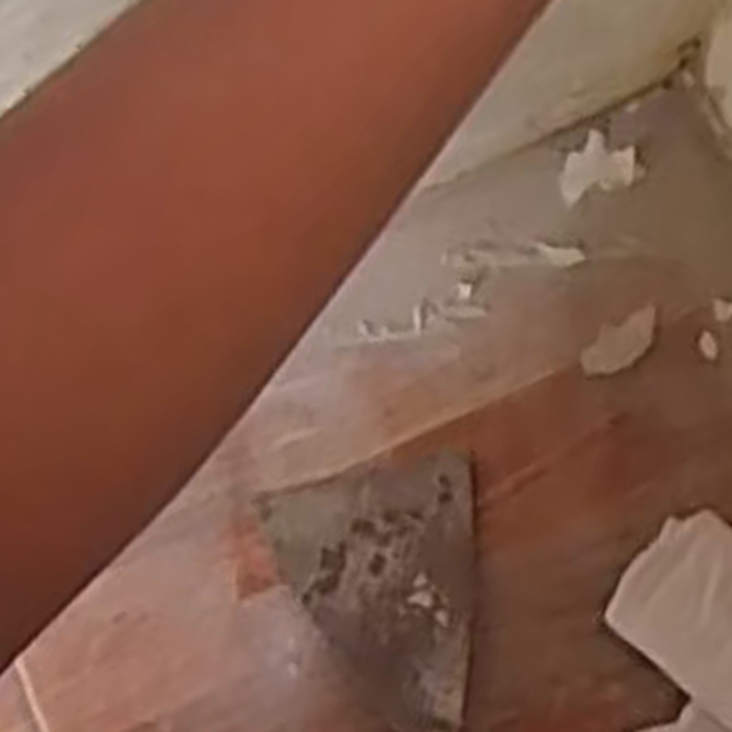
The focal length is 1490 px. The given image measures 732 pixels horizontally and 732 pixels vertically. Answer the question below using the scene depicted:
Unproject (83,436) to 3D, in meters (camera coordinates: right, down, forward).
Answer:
(-0.047, 0.012, 0.248)

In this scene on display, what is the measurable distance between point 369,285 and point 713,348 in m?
0.144

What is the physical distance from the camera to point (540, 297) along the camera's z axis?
63.2 centimetres

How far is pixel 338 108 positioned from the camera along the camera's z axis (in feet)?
0.851

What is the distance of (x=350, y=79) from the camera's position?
26.0 cm

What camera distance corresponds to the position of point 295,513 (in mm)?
606

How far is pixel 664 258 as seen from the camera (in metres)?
0.636

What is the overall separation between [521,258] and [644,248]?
5.2cm

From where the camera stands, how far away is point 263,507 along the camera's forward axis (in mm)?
607

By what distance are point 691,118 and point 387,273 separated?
149 millimetres

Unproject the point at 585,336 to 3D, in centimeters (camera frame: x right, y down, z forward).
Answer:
(9.1, -1.2, 62.8)

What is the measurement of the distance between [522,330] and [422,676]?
14.9 centimetres

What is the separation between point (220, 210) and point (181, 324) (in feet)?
0.067

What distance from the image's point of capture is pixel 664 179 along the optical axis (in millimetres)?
648

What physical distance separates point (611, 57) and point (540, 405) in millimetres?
144

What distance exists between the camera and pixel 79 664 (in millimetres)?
585

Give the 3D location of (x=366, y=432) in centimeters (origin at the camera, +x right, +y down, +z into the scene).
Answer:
(0.0, 2.7, 61.8)

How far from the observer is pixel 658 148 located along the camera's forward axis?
0.651 meters
